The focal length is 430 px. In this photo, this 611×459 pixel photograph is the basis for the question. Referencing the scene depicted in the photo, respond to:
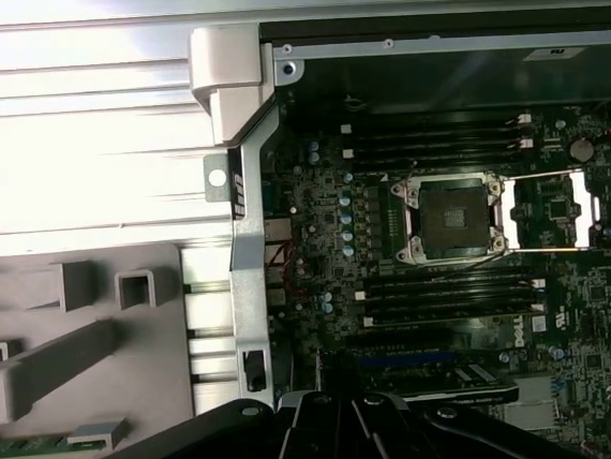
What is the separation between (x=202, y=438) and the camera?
0.305ft

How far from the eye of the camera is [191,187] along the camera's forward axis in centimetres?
37.3

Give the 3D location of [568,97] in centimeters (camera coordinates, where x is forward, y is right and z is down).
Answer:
(33.6, 21.3, -10.7)

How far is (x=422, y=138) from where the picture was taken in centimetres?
35.4

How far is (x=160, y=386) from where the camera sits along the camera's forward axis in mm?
369

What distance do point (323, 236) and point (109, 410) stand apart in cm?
23.8

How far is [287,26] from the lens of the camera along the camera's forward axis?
0.205 m

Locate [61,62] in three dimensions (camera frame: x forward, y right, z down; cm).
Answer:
(37.4, -21.4, -14.7)

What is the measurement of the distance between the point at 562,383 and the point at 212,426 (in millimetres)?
363

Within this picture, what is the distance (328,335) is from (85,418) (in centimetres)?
22.3

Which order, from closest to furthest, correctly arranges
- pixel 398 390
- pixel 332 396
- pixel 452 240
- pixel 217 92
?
pixel 332 396
pixel 217 92
pixel 398 390
pixel 452 240

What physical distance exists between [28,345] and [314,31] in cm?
35.2

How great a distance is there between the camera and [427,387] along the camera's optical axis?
0.967 ft

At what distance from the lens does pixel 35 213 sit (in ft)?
1.226

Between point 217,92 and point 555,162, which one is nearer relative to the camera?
point 217,92

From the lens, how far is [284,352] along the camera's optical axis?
0.312m

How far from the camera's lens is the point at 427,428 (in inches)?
4.10

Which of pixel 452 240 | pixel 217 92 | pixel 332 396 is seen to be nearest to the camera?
pixel 332 396

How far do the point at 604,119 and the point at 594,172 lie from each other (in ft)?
0.152

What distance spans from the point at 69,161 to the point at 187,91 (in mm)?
120

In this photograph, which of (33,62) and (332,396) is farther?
(33,62)

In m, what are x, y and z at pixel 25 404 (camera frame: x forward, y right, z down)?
(0.241, -0.159, 0.099)
